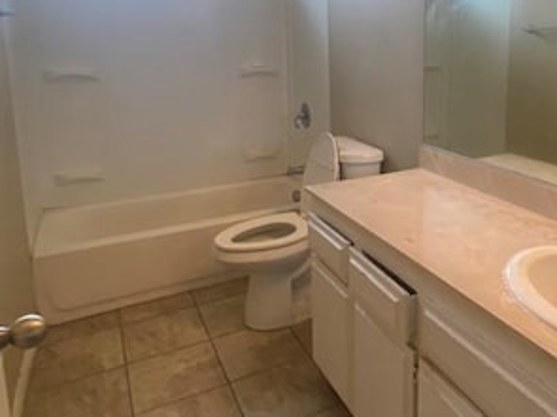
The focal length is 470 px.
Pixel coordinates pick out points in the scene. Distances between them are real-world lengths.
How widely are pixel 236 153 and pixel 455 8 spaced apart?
2139 mm

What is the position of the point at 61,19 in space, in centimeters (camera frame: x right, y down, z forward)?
(-122, -115, 301)

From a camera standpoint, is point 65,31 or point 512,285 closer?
point 512,285

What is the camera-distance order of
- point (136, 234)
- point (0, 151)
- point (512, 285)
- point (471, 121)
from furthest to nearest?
point (136, 234)
point (0, 151)
point (471, 121)
point (512, 285)

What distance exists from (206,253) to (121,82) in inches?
47.8

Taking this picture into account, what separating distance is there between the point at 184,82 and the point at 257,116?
0.54m

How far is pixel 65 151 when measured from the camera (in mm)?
3235

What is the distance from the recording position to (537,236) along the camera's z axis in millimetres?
1280

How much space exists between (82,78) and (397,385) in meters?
2.63

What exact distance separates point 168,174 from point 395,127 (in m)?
1.80

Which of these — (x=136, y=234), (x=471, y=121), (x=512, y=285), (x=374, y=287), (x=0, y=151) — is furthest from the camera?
(x=136, y=234)

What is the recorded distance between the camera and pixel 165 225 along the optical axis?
3.44 metres

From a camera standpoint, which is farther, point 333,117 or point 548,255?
point 333,117

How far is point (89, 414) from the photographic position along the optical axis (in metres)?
2.28

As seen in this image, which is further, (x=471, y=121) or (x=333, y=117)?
(x=333, y=117)

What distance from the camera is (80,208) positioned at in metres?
3.33

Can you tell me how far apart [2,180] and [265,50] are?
5.69 ft

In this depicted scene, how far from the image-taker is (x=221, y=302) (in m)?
2.94

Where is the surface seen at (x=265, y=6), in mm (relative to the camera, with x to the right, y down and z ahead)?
(-86, -1446, 3243)

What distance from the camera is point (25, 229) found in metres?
2.84

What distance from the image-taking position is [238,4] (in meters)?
3.20

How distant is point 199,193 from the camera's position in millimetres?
3489

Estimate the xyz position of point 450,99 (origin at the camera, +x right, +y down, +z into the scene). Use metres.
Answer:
(0.72, -0.46, 1.80)
